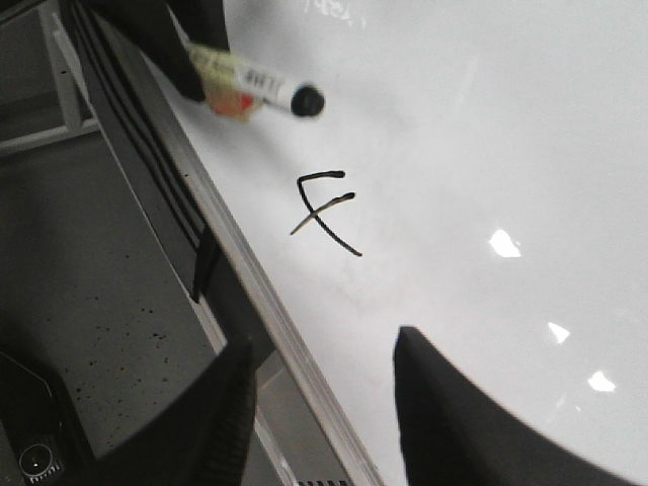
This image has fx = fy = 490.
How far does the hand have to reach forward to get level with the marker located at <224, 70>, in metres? Approximately 0.133 m
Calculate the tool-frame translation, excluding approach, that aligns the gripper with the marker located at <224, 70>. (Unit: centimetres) 4.5 cm to the left, then 6.1 cm up
